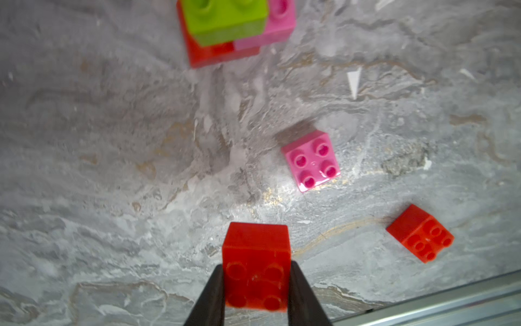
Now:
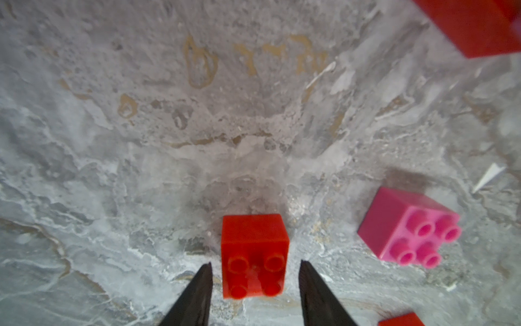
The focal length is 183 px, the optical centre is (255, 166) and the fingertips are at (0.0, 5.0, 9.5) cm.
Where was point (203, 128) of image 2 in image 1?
[168, 192]
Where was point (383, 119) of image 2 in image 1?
[245, 118]
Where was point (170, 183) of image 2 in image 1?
[175, 225]
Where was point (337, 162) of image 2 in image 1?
[242, 156]
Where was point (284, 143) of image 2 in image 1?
[207, 170]
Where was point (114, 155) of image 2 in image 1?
[146, 229]
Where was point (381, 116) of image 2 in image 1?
[241, 118]
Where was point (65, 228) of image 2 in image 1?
[152, 275]
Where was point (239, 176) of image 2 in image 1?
[200, 201]
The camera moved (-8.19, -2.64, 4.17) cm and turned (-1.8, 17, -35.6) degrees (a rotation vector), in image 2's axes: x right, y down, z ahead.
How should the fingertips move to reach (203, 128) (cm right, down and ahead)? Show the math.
Same point in image 1: (168, 192)
Lens distortion: small
Corrected for the turn = (168, 192) rotated by (1.8, -17, 35.6) degrees = (95, 105)
Disparity in x = 95 - 203 = -108 px
Pixels from centre = 95 - 255 = -160 px
Depth = (focal length * move right - pixels from centre * move ahead) / disparity = (183 * (-8.19) - (-160) * 4.17) / (-108) = (-1498.77 - (-667.2)) / (-108) = -831.57 / (-108) = 7.7 cm
Right of the camera = (x - centre x) * depth / focal length = (203 - 255) * 7.7 / 183 = -2.2 cm
Down from the camera = (y - centre y) * depth / focal length = (128 - 166) * 7.7 / 183 = -1.6 cm
Offset = (right, down, depth) - fingertips = (-2.2, -1.6, 7.7) - (0.0, 5.0, 9.5) = (-2.2, -6.6, -1.8) cm
Between the fingers? no
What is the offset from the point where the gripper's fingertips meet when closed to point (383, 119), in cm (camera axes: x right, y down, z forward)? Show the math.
Same point in image 1: (245, 118)
Lens distortion: small
Corrected for the turn = (245, 118) rotated by (1.8, -17, 35.6) degrees = (225, 97)
Disparity in x = 225 - 383 = -158 px
Pixels from centre = 225 - 255 = -30 px
Depth = (focal length * move right - pixels from centre * move ahead) / disparity = (183 * (-8.19) - (-30) * 4.17) / (-158) = (-1498.77 - (-125.1)) / (-158) = -1373.67 / (-158) = 8.7 cm
Right of the camera = (x - centre x) * depth / focal length = (383 - 255) * 8.7 / 183 = 6.1 cm
Down from the camera = (y - centre y) * depth / focal length = (119 - 166) * 8.7 / 183 = -2.2 cm
Offset = (right, down, depth) - fingertips = (6.1, -2.2, 8.7) - (0.0, 5.0, 9.5) = (6.1, -7.2, -0.8) cm
Between the fingers? no
